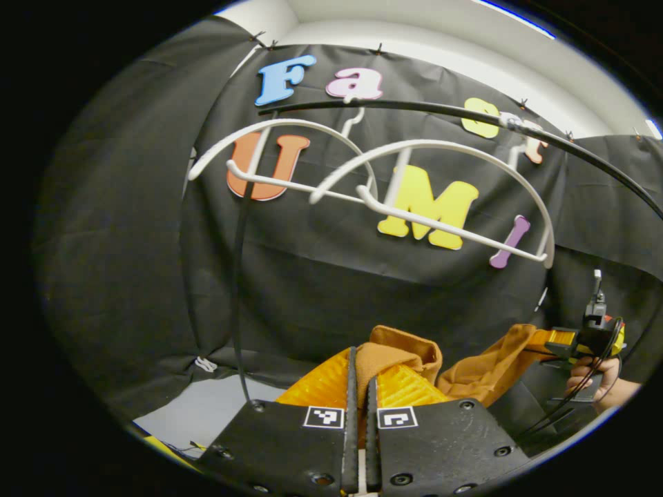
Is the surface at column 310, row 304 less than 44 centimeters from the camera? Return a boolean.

false

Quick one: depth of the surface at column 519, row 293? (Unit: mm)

about 717 millimeters

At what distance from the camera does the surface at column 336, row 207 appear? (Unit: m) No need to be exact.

about 0.69 meters

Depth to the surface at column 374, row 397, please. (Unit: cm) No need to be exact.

about 7 centimeters

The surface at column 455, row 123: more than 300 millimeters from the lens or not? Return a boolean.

true

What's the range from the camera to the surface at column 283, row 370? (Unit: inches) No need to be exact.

about 34 inches

